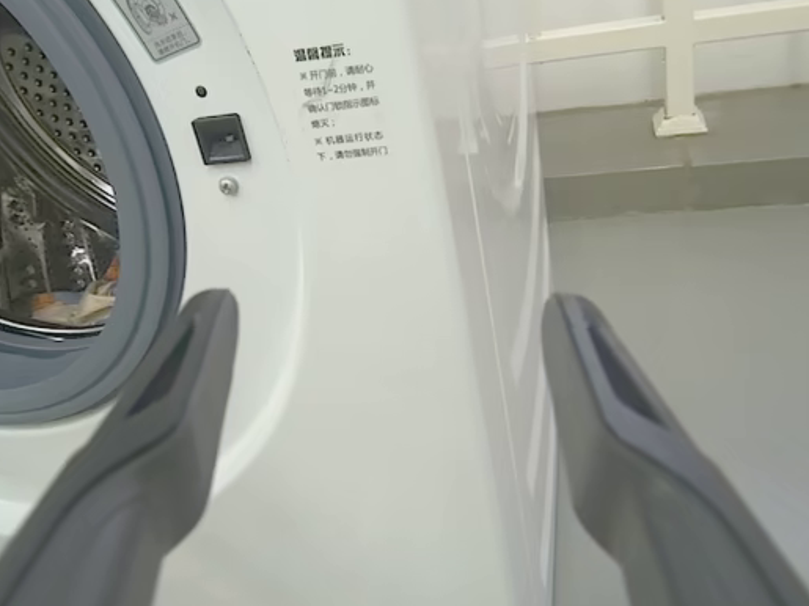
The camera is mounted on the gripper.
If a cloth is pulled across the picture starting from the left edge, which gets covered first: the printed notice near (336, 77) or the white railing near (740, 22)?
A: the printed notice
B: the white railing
A
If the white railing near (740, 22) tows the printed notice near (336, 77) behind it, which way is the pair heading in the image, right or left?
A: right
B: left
A
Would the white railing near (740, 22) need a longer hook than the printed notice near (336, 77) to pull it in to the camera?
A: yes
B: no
A
